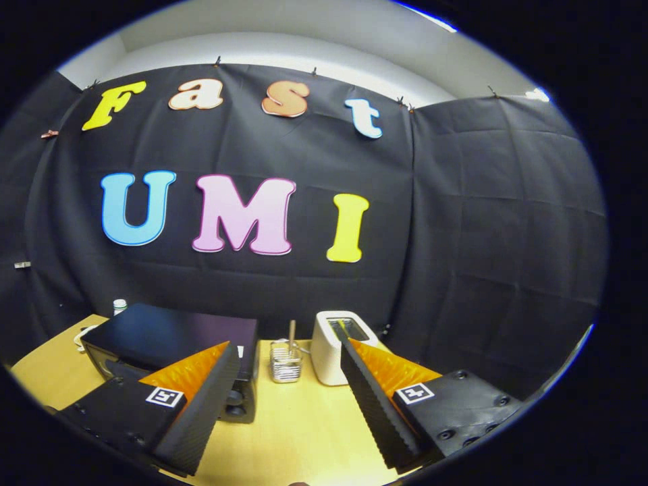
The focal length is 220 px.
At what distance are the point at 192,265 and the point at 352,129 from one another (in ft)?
3.409

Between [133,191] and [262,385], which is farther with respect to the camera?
[133,191]

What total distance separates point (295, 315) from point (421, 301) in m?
0.637

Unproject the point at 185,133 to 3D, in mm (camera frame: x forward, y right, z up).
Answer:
(670, -538, 528)

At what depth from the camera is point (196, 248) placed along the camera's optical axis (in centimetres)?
73.0

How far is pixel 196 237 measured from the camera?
0.728 m

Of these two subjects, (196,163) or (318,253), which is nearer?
(196,163)

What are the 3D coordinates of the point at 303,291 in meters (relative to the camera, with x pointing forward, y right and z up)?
(0.913, -0.084, -0.237)

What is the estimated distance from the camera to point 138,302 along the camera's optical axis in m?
0.627

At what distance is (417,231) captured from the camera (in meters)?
1.107

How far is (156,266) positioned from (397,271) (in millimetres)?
1137

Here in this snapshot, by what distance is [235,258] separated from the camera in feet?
2.604

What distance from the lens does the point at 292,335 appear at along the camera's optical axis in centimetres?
56.0

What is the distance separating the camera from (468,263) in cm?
88.9

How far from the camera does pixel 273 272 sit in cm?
85.7

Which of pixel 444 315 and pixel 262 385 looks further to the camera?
pixel 444 315

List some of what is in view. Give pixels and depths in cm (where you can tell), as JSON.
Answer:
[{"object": "black toaster oven", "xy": [171, 344], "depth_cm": 27.0}, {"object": "small white-capped bottle", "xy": [119, 307]}, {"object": "wooden table", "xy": [292, 418]}, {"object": "small wire holder", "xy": [285, 361]}, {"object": "white slot toaster", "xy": [334, 345], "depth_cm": 43.9}]

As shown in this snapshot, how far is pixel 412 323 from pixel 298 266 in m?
0.698
